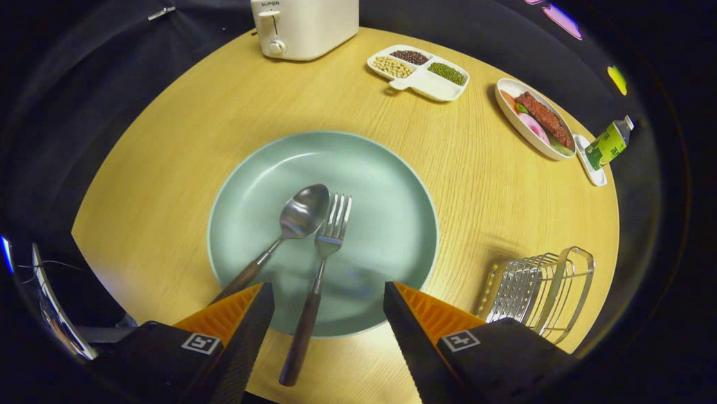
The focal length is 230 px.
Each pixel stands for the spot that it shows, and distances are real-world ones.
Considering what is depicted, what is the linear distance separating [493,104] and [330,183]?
344 mm

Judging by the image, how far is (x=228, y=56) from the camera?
33.7 centimetres

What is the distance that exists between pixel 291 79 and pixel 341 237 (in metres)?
0.287

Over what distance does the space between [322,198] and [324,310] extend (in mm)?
114

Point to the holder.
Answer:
(540,288)

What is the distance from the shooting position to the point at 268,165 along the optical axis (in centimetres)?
20.7

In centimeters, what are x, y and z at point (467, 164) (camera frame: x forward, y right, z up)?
(25.2, 13.5, 5.1)

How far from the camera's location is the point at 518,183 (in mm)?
249

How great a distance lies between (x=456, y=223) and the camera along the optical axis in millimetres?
221

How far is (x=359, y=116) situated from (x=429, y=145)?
3.79 inches

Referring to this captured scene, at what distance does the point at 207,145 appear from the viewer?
0.761 feet

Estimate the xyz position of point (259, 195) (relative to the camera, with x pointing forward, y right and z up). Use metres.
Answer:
(0.202, -0.094, 0.008)

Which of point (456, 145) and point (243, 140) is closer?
point (243, 140)

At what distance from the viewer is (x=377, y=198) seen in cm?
21.7

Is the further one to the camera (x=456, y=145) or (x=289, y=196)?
(x=456, y=145)

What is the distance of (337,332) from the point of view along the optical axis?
14.8 cm

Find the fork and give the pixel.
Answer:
(313,297)

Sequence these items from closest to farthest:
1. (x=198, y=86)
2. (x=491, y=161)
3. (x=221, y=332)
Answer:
(x=221, y=332) < (x=491, y=161) < (x=198, y=86)

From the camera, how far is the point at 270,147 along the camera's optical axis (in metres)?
0.198
